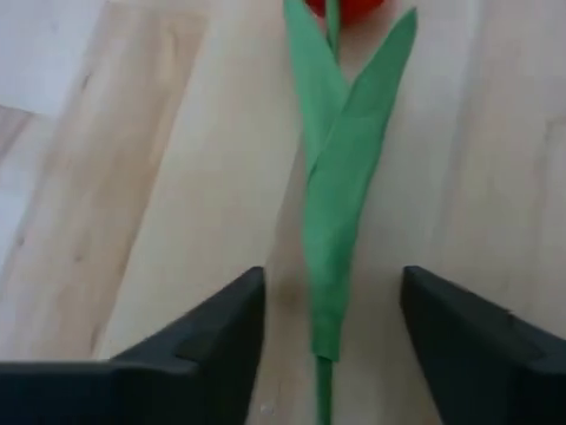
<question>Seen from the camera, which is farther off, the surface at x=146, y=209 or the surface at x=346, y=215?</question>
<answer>The surface at x=146, y=209.</answer>
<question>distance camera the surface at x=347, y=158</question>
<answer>9.6 centimetres.</answer>
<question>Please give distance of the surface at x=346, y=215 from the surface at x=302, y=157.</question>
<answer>2.9 centimetres.</answer>
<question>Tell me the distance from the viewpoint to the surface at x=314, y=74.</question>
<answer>10.1 centimetres.</answer>
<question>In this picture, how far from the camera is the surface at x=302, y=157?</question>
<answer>11.6 centimetres.</answer>
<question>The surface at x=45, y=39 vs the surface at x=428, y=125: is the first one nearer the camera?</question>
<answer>No.</answer>
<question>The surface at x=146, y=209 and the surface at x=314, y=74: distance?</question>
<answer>6.5 centimetres.</answer>
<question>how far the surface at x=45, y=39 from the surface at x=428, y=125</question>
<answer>13.7 centimetres.</answer>
